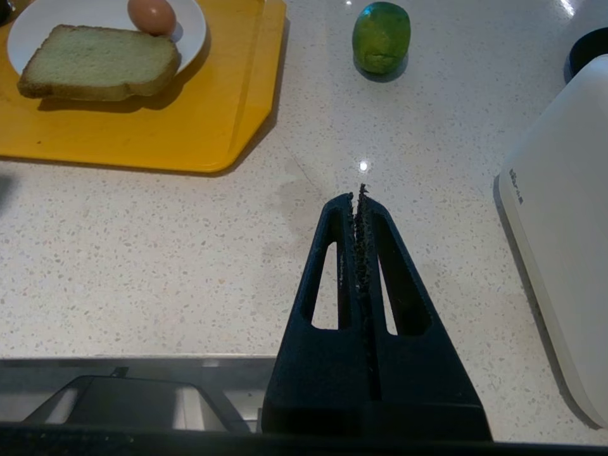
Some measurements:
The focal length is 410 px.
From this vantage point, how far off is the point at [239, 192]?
About 37.9cm.

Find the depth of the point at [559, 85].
Maybe 46.8cm.

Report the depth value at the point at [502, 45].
Somewhere near 49.7cm.

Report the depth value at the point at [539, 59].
I'd say 48.9cm.

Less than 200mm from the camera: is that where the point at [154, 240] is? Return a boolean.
False

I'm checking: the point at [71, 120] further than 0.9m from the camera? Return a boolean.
False

